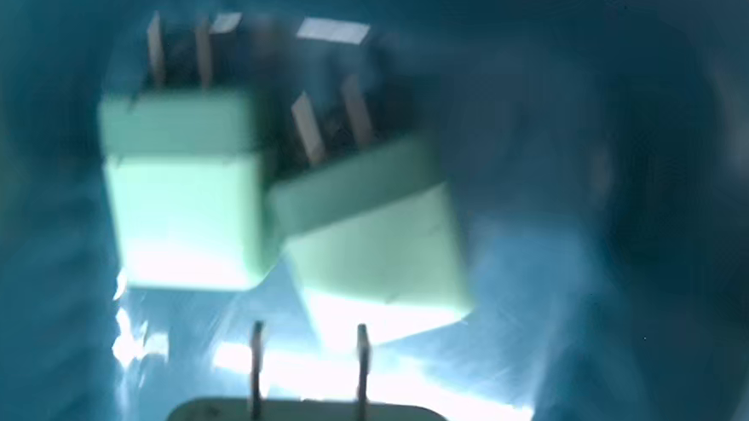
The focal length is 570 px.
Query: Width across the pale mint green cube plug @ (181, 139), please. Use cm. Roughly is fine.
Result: Around 4 cm across.
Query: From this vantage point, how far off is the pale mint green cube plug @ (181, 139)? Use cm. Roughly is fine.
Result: I'd say 14 cm.
